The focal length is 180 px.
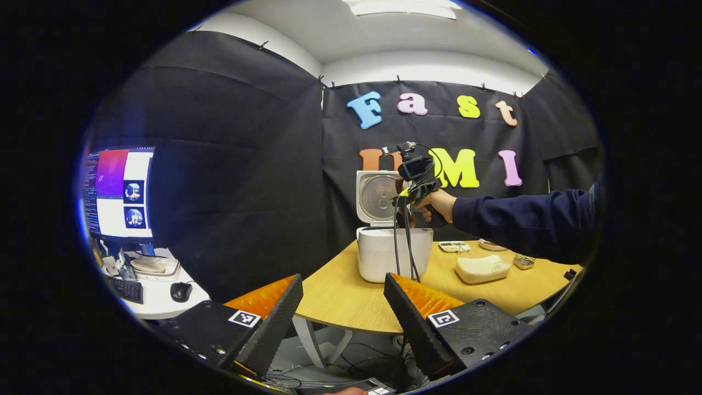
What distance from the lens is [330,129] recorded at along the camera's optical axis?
118.2 cm

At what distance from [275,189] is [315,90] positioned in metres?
0.928

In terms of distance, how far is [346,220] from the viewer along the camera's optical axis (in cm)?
116.6

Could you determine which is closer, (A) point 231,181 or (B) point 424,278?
(B) point 424,278

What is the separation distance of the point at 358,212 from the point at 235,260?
63.4cm

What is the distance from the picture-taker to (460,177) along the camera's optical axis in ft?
3.163

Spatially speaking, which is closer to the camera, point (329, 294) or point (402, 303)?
point (402, 303)

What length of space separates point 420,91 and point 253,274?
5.718ft

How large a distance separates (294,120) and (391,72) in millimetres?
1008

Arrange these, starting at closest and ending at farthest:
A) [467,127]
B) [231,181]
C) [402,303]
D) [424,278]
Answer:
1. [402,303]
2. [424,278]
3. [231,181]
4. [467,127]

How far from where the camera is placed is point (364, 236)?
46.5cm

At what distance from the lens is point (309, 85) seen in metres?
1.022

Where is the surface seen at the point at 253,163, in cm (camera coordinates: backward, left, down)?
(-74.4, 47.2, -20.1)

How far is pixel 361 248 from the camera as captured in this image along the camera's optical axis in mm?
483

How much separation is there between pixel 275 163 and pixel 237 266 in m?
0.632

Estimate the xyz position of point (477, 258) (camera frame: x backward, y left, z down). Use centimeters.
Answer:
(-47.4, -45.9, 24.2)

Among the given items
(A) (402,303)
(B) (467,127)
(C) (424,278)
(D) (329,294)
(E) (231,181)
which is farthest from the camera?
(B) (467,127)

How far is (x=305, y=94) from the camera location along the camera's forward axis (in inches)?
39.50

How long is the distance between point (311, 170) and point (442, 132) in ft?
3.083

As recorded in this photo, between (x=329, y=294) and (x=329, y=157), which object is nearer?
(x=329, y=294)

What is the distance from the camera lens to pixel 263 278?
0.758m

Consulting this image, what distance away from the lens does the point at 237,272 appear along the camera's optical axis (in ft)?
2.086

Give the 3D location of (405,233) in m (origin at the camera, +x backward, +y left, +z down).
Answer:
(-0.453, -0.150, 0.105)
